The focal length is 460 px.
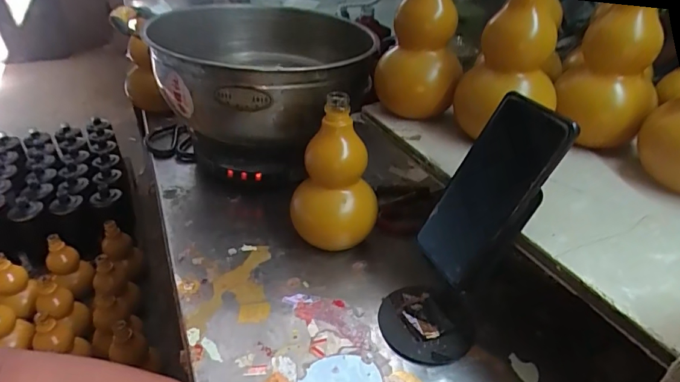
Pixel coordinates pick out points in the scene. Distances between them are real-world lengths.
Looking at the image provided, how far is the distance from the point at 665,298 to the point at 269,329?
32.0 centimetres

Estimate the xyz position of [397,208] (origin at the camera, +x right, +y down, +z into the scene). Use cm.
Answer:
(7.9, 2.4, 62.7)

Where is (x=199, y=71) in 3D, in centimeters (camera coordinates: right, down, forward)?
(-15.5, -13.3, 50.6)

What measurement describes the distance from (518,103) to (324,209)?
237 millimetres

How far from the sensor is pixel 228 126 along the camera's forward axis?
1.850ft

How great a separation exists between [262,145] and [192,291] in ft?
0.67

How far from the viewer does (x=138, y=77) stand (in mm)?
738

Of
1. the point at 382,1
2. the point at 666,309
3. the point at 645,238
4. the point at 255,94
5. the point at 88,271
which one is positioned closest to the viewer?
the point at 666,309

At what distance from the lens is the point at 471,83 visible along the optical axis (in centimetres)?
48.8

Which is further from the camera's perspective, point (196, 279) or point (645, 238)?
point (196, 279)

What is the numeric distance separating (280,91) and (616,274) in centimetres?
36.7

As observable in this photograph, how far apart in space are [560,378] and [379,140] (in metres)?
0.42

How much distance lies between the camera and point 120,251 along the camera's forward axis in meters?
1.08

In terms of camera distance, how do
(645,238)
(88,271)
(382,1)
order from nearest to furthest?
1. (645,238)
2. (382,1)
3. (88,271)

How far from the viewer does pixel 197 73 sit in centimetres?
50.5

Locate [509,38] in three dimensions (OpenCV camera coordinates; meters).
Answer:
(0.164, -0.148, 0.442)

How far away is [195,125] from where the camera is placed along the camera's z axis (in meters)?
0.60

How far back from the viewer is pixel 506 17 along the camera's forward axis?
1.471 feet

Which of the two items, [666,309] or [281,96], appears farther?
[281,96]

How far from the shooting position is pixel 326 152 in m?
0.49

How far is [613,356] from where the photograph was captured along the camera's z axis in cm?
41.5

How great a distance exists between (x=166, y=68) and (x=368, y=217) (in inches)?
11.34

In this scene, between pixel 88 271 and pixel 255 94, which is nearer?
pixel 255 94
